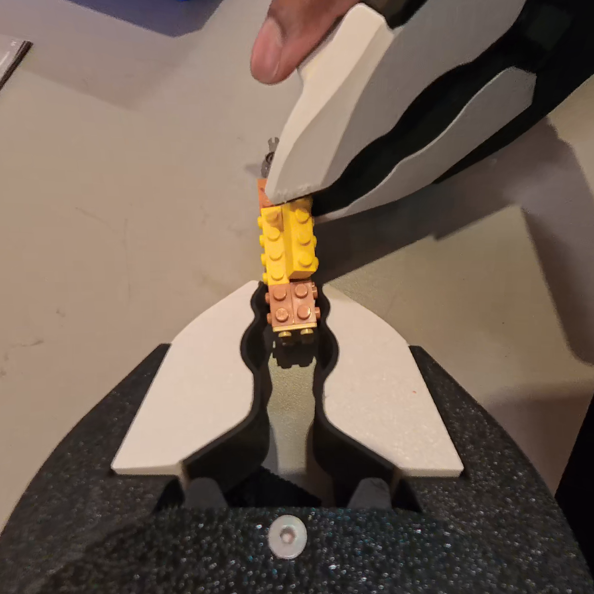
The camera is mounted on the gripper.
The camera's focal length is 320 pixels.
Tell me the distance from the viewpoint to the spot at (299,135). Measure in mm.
98 millimetres
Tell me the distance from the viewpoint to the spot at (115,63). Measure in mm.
205 millimetres
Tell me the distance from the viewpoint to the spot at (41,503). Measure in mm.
53 millimetres
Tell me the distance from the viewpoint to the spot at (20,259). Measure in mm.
162 millimetres
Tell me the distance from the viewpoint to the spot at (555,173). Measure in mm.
181 millimetres
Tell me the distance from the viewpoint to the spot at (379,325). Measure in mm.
101 millimetres
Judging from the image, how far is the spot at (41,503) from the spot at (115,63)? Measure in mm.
243 millimetres
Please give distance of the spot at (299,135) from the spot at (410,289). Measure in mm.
93 millimetres
